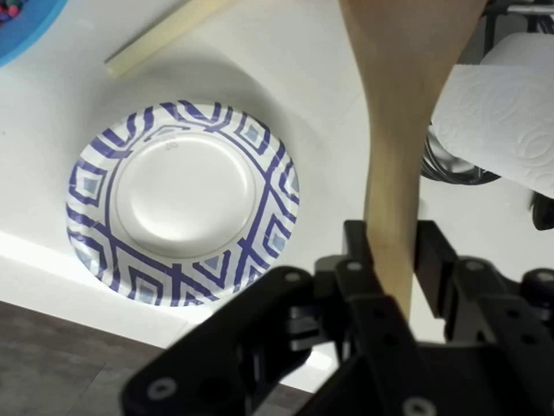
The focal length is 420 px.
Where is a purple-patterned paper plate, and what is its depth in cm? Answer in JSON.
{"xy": [183, 277], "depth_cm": 31.6}
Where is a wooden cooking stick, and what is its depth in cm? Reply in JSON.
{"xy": [396, 133], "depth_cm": 16.0}
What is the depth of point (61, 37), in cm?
24.1
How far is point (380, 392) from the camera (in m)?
0.072
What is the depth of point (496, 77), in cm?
26.7
